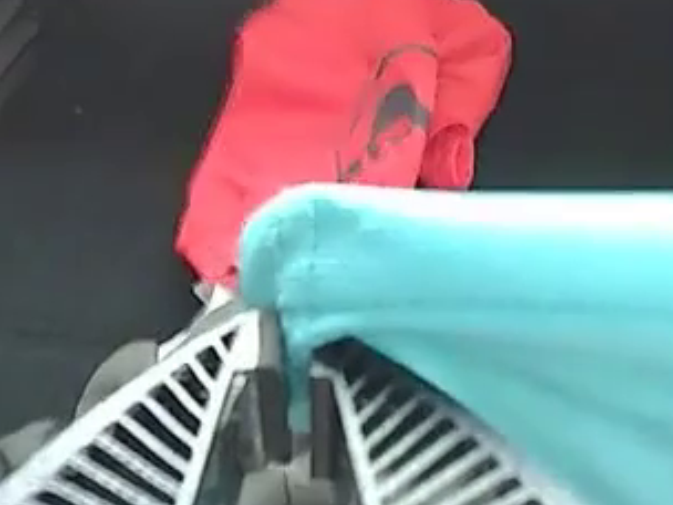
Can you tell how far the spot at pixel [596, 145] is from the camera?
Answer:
roughly 54.7 cm
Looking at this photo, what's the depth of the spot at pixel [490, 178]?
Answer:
roughly 55.3 cm
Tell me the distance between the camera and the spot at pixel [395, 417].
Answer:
roughly 10.6 cm
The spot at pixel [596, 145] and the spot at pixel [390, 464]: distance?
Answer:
roughly 47.5 cm
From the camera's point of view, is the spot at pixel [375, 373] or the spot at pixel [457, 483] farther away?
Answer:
the spot at pixel [375, 373]
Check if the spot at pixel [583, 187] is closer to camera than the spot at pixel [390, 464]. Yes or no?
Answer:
no
